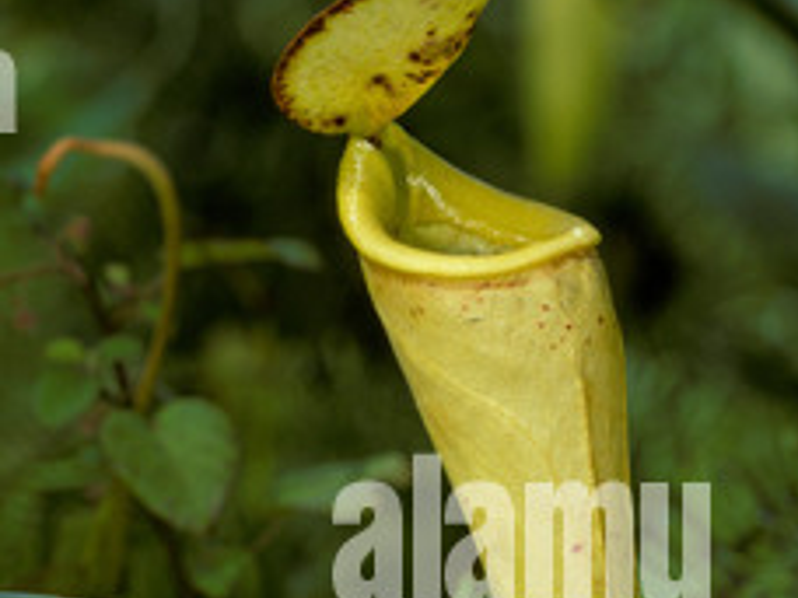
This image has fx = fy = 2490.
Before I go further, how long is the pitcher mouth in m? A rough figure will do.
0.04 m
